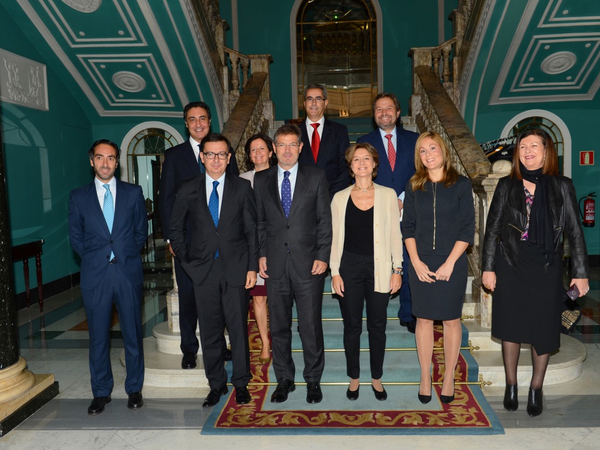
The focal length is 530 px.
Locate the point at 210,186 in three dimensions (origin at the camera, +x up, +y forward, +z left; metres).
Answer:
(0.24, 3.33, 0.56)

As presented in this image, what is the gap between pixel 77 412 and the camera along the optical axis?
3561mm

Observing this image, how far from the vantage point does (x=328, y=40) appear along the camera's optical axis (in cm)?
993

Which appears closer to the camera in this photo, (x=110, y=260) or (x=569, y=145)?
(x=110, y=260)

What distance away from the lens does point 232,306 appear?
132 inches

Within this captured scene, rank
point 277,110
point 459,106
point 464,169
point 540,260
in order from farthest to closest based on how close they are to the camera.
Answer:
1. point 277,110
2. point 459,106
3. point 464,169
4. point 540,260

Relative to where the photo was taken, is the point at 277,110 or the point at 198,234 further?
the point at 277,110

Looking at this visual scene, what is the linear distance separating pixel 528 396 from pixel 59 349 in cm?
405

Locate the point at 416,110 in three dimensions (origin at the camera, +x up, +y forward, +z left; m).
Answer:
(1.56, 7.12, -1.59)

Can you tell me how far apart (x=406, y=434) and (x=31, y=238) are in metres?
5.64

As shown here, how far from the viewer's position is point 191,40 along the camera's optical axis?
692 centimetres

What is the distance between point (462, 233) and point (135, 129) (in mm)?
6823

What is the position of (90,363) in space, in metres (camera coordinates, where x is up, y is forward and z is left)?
(-0.90, 3.44, 1.36)

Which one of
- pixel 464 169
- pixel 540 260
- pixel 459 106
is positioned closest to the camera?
pixel 540 260

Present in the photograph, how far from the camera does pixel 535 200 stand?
3088mm

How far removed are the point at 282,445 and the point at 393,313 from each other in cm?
166

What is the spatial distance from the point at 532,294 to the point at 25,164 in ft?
20.1

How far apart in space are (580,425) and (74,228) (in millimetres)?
3336

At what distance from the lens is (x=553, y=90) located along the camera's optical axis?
25.3 feet

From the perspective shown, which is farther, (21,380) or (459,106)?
(459,106)

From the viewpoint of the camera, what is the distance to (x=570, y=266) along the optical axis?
816 cm

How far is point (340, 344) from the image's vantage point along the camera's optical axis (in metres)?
4.07

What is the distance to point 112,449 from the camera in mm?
3017
